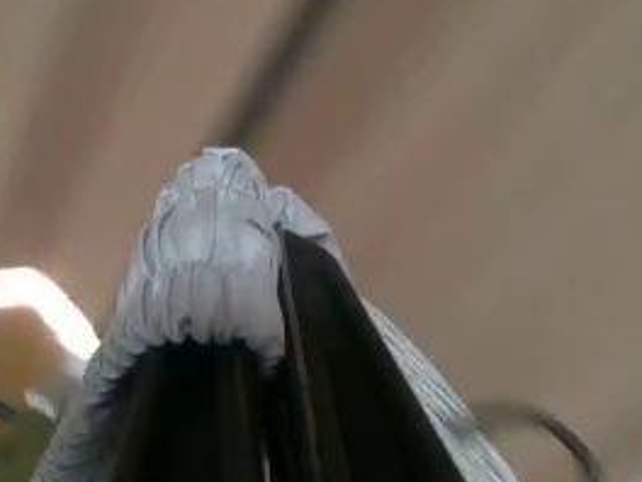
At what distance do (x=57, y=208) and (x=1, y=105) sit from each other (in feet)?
0.540

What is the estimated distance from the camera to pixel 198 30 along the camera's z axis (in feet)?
2.808

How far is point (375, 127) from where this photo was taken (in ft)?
3.106

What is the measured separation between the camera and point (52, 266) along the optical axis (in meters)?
1.057

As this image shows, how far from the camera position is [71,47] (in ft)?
2.834

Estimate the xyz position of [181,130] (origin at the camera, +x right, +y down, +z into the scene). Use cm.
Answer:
(-16.8, -13.1, 93.3)

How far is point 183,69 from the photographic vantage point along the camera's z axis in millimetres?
888

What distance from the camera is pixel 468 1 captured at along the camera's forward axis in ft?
2.810

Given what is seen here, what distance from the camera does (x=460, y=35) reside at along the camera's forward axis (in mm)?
872

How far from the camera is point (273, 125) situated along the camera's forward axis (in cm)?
94.6

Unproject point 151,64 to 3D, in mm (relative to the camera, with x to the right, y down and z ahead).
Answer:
(-190, -197, 877)

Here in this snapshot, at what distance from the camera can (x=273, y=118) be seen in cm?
94.1

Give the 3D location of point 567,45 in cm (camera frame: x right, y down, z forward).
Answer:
(24.2, -19.5, 85.4)

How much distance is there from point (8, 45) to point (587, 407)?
0.922 metres
